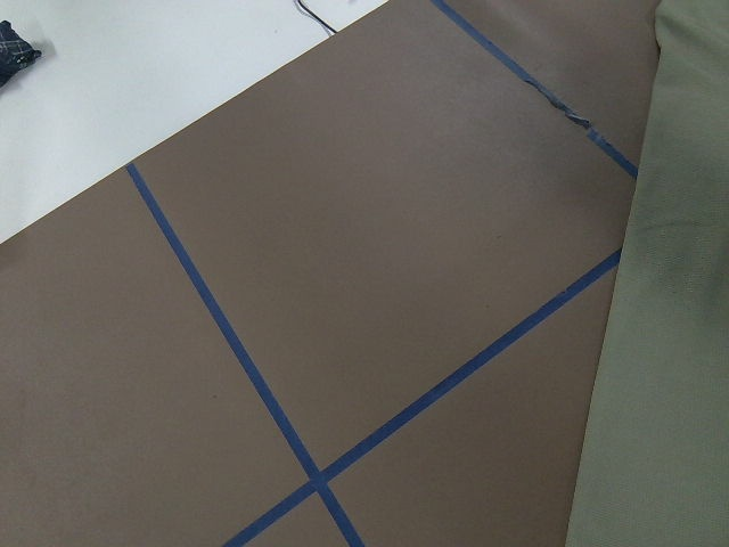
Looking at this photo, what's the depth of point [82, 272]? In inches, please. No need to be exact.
21 in

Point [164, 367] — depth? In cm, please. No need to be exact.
49 cm

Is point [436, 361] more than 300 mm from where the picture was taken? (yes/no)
Yes

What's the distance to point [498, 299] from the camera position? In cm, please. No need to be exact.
48 cm

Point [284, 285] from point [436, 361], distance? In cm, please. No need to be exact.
16 cm

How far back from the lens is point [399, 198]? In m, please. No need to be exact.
0.53 m

